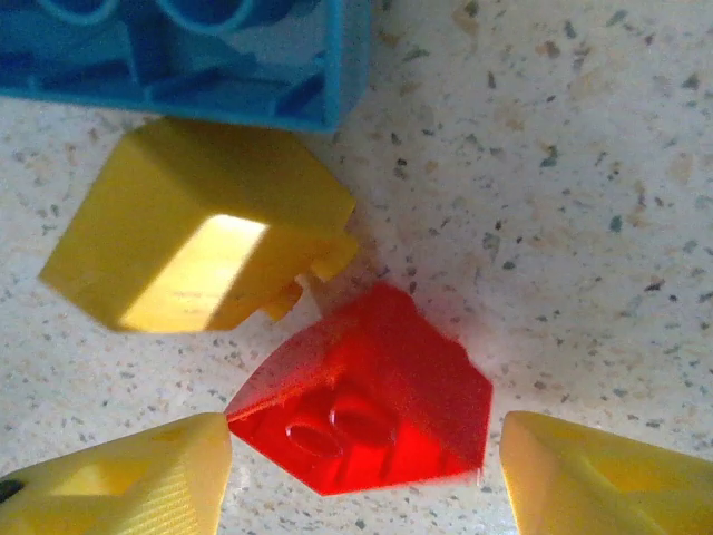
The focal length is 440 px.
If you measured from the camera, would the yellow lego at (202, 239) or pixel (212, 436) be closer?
the yellow lego at (202, 239)
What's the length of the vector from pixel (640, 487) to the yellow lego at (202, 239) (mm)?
78 millimeters
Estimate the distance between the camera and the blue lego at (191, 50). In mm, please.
67 millimeters
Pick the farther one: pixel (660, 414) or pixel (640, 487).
pixel (660, 414)
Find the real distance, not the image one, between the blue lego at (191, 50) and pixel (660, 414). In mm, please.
117 millimeters
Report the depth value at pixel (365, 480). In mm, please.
90 millimeters
